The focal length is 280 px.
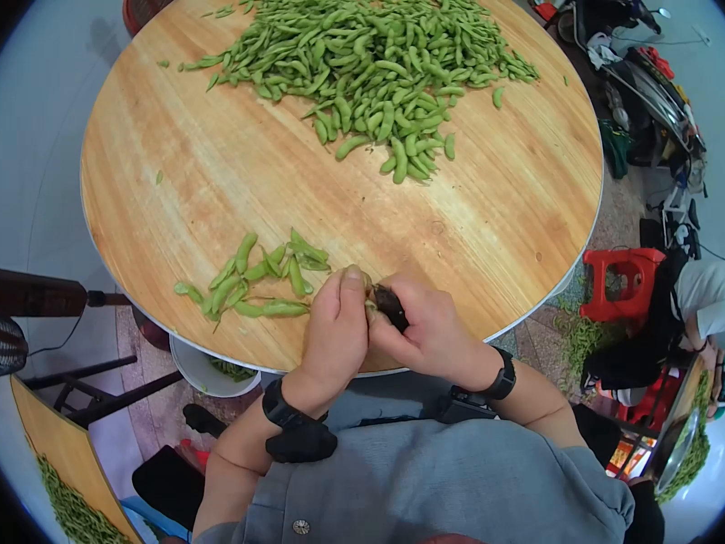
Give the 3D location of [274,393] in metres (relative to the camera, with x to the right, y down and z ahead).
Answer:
(-0.085, 0.116, 0.239)

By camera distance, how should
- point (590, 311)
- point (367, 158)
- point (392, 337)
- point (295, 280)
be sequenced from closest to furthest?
point (392, 337), point (295, 280), point (367, 158), point (590, 311)

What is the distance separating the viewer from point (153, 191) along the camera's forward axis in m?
0.301

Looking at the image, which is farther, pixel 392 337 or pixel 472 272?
pixel 472 272

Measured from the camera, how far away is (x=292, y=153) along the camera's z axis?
325mm

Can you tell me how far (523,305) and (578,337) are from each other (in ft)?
4.226

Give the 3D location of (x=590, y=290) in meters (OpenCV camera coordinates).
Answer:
(1.266, 0.119, 1.167)

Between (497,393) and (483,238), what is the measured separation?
195mm

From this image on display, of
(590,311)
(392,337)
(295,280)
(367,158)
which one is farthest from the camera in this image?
(590,311)

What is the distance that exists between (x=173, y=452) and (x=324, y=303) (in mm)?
1122

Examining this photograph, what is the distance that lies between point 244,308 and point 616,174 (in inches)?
87.97

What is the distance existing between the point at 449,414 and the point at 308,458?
150 millimetres

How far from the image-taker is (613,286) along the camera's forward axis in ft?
3.814

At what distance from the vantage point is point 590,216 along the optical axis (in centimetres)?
36.2

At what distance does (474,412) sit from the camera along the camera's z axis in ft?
0.862

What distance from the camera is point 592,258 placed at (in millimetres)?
1123

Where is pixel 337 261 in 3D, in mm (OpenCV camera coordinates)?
(-28, -12, 316)

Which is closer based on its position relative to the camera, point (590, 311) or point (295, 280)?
point (295, 280)

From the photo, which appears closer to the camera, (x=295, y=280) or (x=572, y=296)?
(x=295, y=280)

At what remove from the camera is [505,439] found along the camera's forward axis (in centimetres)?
19.4

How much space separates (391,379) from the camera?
1.134 feet

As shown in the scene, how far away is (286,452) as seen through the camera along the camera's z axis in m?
0.208

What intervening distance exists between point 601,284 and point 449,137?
1.343 m
